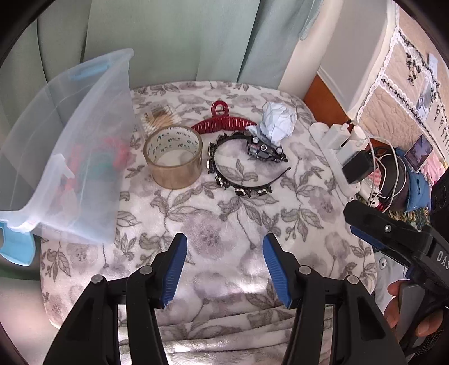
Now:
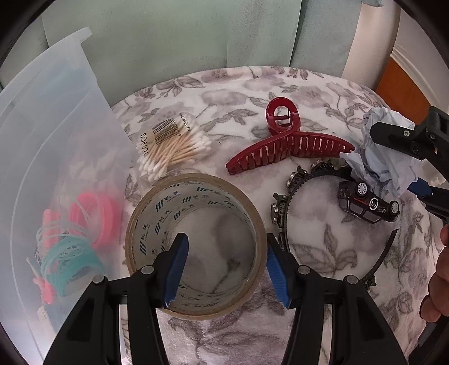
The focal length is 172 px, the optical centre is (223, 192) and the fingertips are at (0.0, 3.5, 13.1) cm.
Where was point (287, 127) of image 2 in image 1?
[221, 114]
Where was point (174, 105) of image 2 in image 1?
[161, 101]
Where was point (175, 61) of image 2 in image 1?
[164, 73]
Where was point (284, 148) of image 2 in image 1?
[217, 123]
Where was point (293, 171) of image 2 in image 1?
[220, 134]
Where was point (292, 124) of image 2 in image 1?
[224, 113]
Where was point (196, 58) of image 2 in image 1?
[178, 72]
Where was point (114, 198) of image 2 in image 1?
[124, 145]
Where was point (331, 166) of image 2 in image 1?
[243, 134]
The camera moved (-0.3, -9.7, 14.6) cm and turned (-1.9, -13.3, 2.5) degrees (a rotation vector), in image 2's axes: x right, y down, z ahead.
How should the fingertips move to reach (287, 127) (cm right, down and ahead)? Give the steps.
Same point in image 1: (221, 114)
Lens distortion: too large to triangulate
Depth by eye ≈ 15.9 cm
Right of the camera ≈ 6.5 cm
Down from the camera ≈ -6.7 cm
From the fingertips = (right, down, depth) − fingertips = (6.5, -6.7, 15.9) − (0.0, 3.5, 13.1) = (6.5, -10.2, 2.8) cm
Between the fingers? no
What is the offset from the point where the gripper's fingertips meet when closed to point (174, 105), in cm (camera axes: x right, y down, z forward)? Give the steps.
Same point in image 1: (161, 101)
Lens distortion: too large to triangulate
Depth by eye ≈ 22.2 cm
Right of the camera ≈ -7.3 cm
Down from the camera ≈ -12.8 cm
From the fingertips = (right, down, depth) − fingertips = (-7.3, -12.8, 22.2) − (0.0, 3.5, 13.1) = (-7.3, -16.3, 9.1) cm
Between the fingers? no
